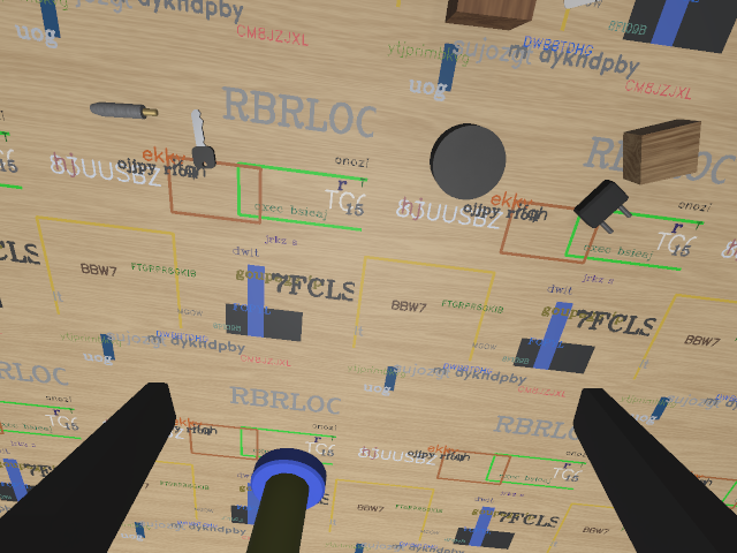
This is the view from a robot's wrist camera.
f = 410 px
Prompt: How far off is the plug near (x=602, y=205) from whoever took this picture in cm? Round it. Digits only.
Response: 34

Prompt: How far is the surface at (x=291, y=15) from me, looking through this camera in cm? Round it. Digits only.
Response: 30

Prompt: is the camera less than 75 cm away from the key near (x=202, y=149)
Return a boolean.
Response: true

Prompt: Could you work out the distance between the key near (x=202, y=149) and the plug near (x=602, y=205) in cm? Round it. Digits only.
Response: 34

